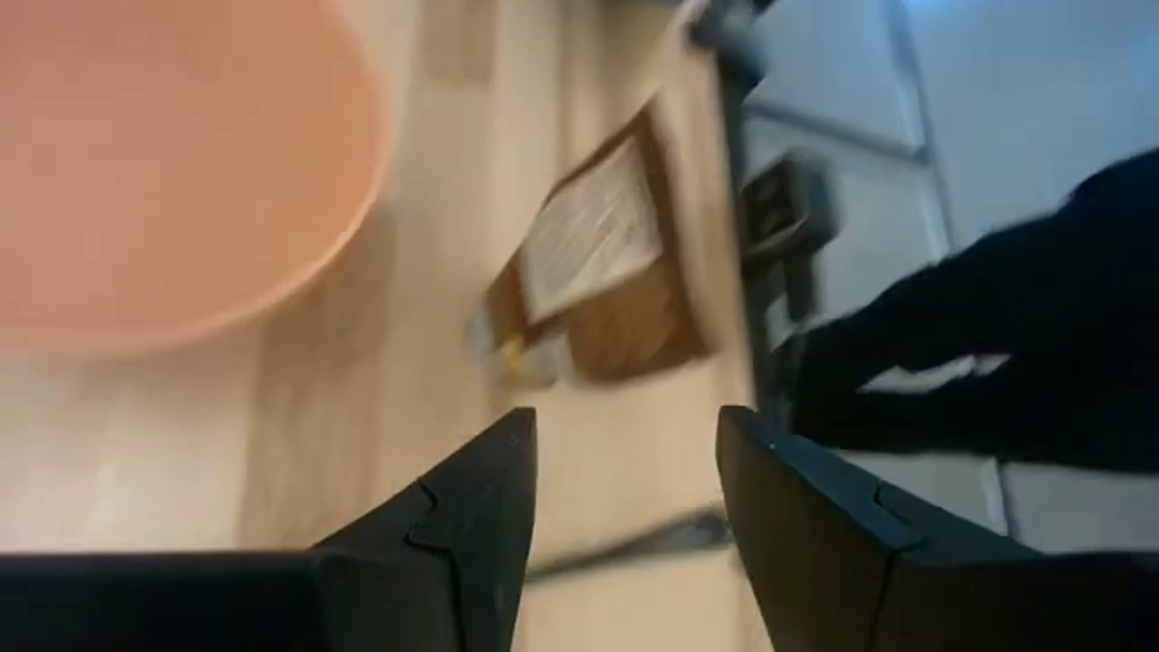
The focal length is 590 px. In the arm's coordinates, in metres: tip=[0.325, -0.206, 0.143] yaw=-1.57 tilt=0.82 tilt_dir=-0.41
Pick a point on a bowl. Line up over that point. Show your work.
Bowl: pixel (163, 163)
Going straight down, the gripper lands at: (464, 508)
Error right in the picture ≈ -0.128 m
Error up in the picture ≈ 0.118 m
Picture right, in the arm's axes = (cos(yaw), sin(yaw)) = (cos(-1.57), sin(-1.57)) = (0.001, -1.000)
Picture up, in the arm's axes = (-sin(yaw), cos(yaw)) = (1.000, 0.001)
Move = error right × picture right + error up × picture up = -0.128 × (0.001, -1.000) + 0.118 × (1.000, 0.001) = (0.118, 0.128) m
New position = tip + move = (0.325, -0.206) + (0.118, 0.128) = (0.443, -0.078) m
Distance to move = √(0.118² + 0.128²) = 0.174 m
Lined up before moving (within 0.02 m)? 0.174 ≥ 0.02, so no
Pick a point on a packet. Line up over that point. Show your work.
Packet: pixel (598, 272)
Going straight down, the gripper lands at: (464, 508)
Error right in the picture ≈ 0.021 m
Error up in the picture ≈ 0.069 m
Picture right, in the arm's axes = (cos(yaw), sin(yaw)) = (cos(-1.57), sin(-1.57)) = (0.001, -1.000)
Picture up, in the arm's axes = (-sin(yaw), cos(yaw)) = (1.000, 0.001)
Move = error right × picture right + error up × picture up = 0.021 × (0.001, -1.000) + 0.069 × (1.000, 0.001) = (0.069, -0.021) m
New position = tip + move = (0.325, -0.206) + (0.069, -0.021) = (0.394, -0.227) m
Distance to move = √(0.069² + (-0.021)²) = 0.072 m
Lined up before moving (within 0.02 m)? 0.072 ≥ 0.02, so no
